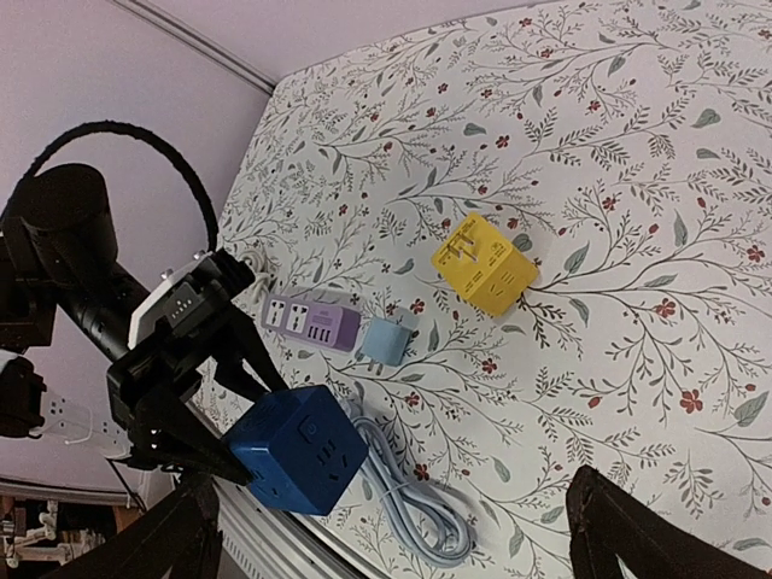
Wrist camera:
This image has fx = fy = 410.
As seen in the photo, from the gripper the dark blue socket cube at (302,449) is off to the left.
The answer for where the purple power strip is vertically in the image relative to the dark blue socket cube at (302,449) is up.
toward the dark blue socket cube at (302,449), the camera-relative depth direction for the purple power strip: closer
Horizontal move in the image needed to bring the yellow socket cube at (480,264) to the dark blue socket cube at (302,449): left.
